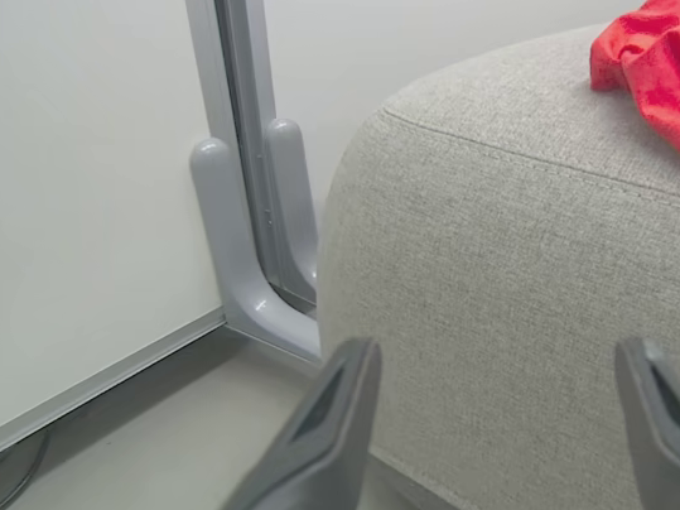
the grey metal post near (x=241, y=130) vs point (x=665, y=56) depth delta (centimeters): 38.8
